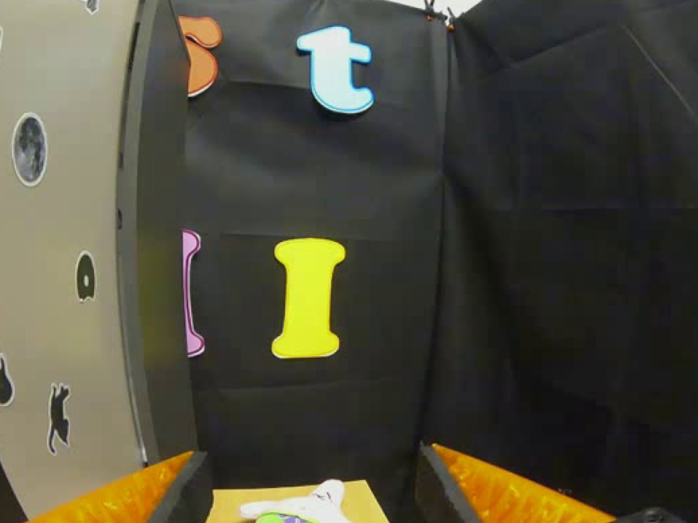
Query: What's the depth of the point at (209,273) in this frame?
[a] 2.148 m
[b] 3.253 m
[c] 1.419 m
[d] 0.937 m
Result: d
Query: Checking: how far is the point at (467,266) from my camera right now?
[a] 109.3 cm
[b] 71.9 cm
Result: a
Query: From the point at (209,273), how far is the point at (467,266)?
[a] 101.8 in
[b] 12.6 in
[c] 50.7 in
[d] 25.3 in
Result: d
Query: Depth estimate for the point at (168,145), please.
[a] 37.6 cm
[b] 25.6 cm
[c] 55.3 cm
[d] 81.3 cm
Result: c
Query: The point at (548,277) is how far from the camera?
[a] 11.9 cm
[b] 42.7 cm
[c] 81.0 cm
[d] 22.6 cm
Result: c
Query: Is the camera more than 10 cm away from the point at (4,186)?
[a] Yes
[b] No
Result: a
